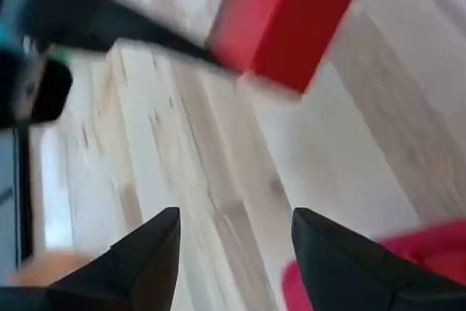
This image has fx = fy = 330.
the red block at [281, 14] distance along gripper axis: 2.2 cm.
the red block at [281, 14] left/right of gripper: Right.
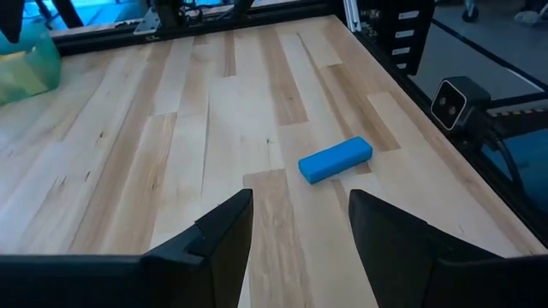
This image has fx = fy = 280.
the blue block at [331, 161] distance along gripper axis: 16.4 cm.
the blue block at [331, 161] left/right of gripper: Right.
